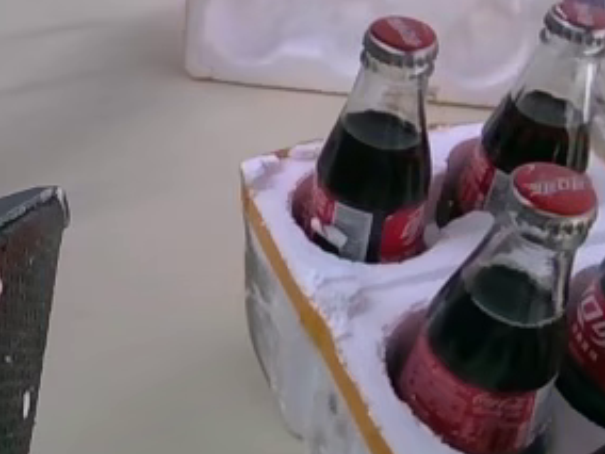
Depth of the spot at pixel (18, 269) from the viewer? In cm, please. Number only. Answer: 8.3
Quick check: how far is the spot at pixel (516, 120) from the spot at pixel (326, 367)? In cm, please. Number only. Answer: 14.1
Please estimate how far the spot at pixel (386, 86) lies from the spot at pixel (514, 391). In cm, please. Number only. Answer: 11.8
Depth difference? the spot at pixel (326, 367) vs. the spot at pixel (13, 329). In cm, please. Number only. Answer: 23.6
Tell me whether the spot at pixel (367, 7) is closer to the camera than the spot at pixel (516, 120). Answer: No.
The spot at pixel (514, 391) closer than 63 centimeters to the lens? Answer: Yes.
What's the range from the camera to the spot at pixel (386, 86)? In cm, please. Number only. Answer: 31.9
